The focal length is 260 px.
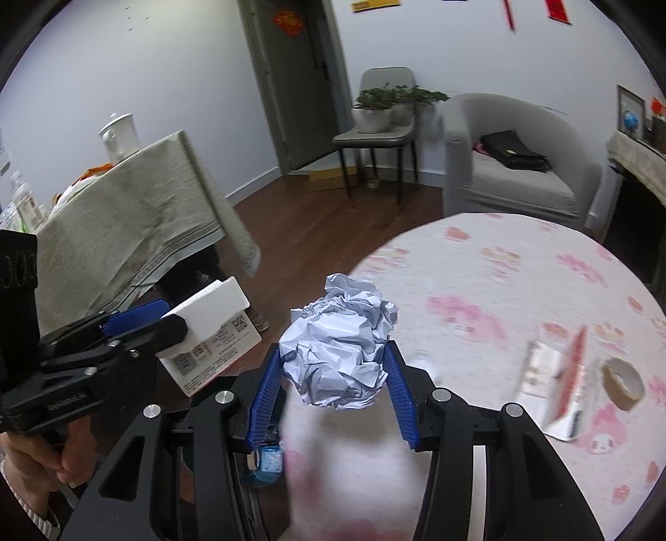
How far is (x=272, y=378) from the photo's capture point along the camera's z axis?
0.315ft

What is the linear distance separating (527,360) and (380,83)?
1596mm

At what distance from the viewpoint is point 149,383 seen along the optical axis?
0.111 metres

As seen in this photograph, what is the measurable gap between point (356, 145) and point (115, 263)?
1.171 meters

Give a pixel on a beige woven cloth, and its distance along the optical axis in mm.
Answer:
(137, 217), 417 mm

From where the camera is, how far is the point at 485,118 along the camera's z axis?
941 mm

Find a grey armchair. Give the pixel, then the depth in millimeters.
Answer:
(516,167), 794 millimeters

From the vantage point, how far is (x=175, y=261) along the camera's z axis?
529 millimetres

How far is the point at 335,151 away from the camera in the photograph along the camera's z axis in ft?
8.425

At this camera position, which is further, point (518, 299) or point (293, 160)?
point (293, 160)

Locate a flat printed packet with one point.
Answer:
(558,387)

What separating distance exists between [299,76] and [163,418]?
8.841 ft

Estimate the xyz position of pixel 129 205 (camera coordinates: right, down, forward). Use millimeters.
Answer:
(-423, -158, 392)

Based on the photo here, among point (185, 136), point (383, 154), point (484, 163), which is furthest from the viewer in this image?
point (383, 154)

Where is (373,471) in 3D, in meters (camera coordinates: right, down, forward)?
(0.026, 0.122, 0.129)

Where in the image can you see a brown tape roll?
(623,383)

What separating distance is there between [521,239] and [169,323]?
0.373 metres

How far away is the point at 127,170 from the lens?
0.360 meters

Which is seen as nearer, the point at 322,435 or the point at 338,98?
the point at 322,435

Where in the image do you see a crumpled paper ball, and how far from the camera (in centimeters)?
(339, 350), 10.3 centimeters

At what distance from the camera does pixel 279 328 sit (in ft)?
2.992

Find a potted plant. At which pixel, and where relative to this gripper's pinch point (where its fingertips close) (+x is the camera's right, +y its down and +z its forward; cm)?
(383,108), offset (25.6, -90.5, 93.0)

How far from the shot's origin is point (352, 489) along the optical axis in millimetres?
122
